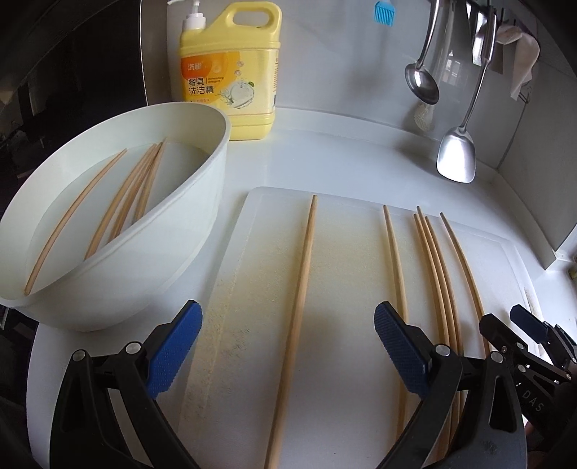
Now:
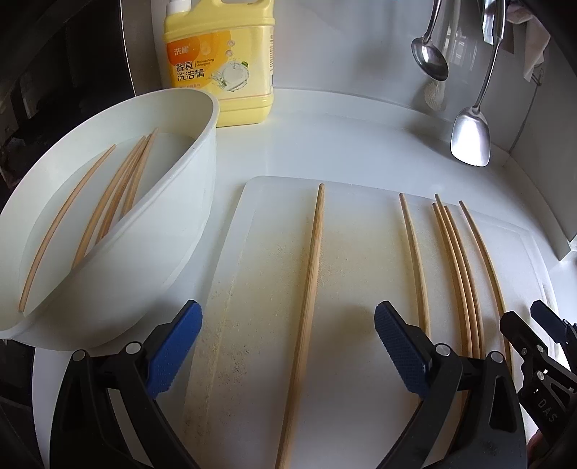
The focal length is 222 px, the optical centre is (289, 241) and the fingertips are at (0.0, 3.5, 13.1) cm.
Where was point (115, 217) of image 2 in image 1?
[128, 217]
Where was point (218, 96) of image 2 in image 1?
[226, 112]
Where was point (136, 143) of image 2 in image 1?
[147, 149]
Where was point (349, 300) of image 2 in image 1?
[335, 293]
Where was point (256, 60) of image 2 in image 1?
[262, 81]
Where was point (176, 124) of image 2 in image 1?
[186, 135]
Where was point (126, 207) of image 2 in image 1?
[140, 209]
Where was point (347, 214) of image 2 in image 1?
[336, 221]
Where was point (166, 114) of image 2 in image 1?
[177, 125]
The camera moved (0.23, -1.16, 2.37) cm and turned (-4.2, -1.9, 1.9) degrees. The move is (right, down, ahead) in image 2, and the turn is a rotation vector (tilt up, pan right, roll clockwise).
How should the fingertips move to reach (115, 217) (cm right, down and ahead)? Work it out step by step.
Match in image 1: (128, 217)
Lens distortion: too large to triangulate
Estimated depth ≈ 13.6 cm
Right of the camera ≈ -13.8 cm
Down from the camera ≈ -1.9 cm
From the fingertips = (right, down, depth) − fingertips = (-13.8, -1.9, 13.6) − (0.0, 3.5, 13.1) = (-13.8, -5.4, 0.5) cm
If I closed now, would that point be between the fingertips? no
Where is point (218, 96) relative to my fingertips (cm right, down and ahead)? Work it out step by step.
Match in image 1: (226, 112)
Lens distortion: too large to triangulate
Estimated depth ≈ 22.5 cm
Right of the camera ≈ -8.9 cm
Down from the camera ≈ -18.1 cm
From the fingertips = (right, down, depth) − fingertips = (-8.9, -18.1, 22.5) − (0.0, 3.5, 13.1) = (-8.9, -21.6, 9.4) cm
If I closed now, would that point be between the fingertips? no
